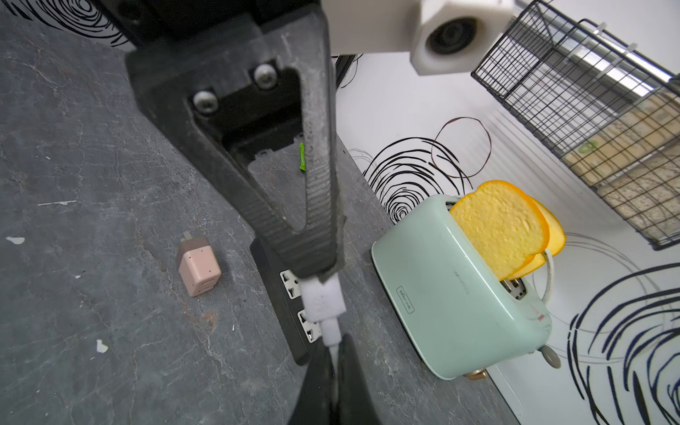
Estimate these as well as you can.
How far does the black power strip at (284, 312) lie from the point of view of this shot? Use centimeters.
27.8 centimeters.

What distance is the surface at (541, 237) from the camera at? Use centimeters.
26.8 centimeters.

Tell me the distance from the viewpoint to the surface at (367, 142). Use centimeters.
67.4 centimeters.

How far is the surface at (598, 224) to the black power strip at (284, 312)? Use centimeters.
48.0 centimeters.

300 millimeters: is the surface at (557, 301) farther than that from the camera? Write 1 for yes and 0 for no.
1

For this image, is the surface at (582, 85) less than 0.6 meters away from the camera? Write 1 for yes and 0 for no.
1

